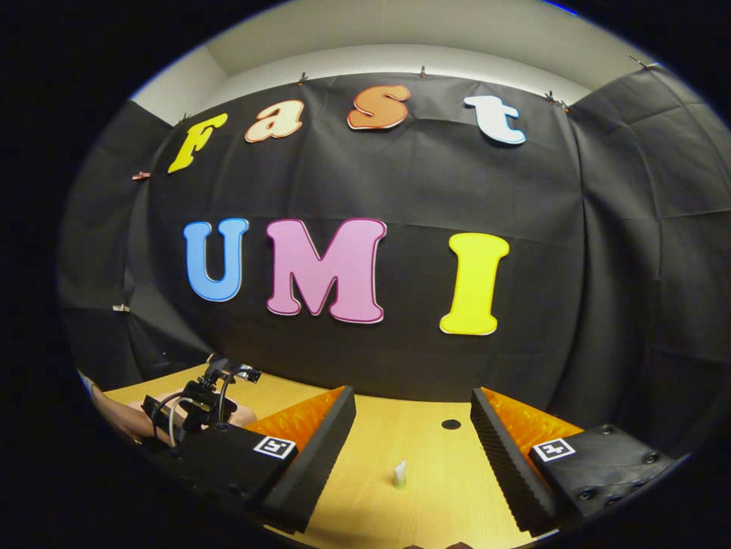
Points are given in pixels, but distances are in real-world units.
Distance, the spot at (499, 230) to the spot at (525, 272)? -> 15.2 centimeters.
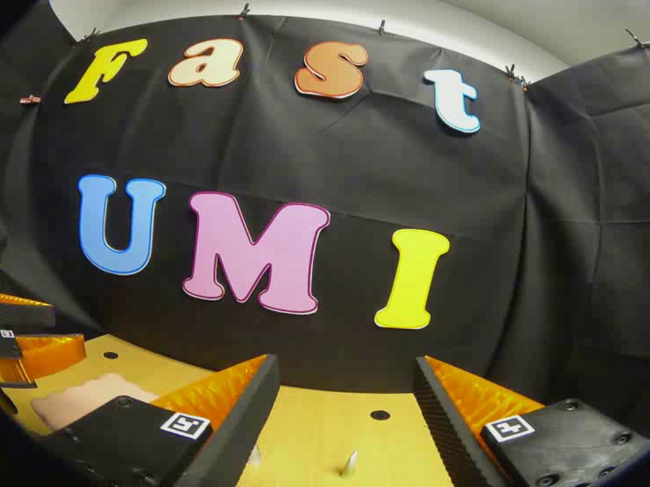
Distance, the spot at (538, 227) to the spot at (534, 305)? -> 27.6 centimeters.
